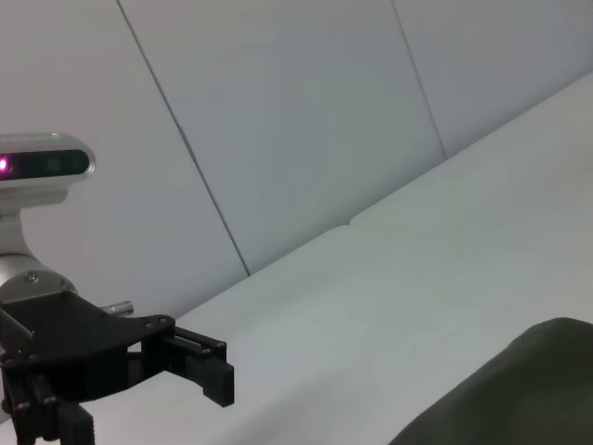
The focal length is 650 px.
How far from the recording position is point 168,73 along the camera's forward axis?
0.871 m

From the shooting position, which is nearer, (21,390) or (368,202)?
(21,390)

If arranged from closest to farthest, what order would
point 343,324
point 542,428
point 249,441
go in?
point 542,428, point 249,441, point 343,324

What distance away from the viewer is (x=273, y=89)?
36.71 inches

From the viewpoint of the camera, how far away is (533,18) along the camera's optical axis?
1.103 m

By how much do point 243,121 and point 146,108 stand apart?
0.440 ft

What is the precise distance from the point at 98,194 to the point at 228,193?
174mm

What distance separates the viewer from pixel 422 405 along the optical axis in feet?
1.574

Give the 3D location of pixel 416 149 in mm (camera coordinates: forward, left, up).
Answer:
(1049, -194, 118)

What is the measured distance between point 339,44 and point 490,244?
42.0cm

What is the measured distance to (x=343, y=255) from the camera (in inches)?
33.13

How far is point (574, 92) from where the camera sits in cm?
109.7

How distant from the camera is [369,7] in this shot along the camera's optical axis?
975mm

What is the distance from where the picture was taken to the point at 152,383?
2.382 ft

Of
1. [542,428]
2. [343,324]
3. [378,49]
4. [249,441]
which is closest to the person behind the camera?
[542,428]

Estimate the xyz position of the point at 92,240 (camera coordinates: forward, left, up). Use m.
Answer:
(0.861, 0.265, -0.024)

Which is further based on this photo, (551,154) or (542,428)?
(551,154)

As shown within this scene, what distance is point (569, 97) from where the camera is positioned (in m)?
1.078

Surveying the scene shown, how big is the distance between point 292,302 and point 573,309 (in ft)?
1.115

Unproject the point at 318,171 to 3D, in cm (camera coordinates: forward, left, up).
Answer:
(98.1, -3.3, 7.6)

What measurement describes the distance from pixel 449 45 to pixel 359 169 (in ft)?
0.821

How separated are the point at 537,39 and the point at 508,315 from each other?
0.729 metres

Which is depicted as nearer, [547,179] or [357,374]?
[357,374]
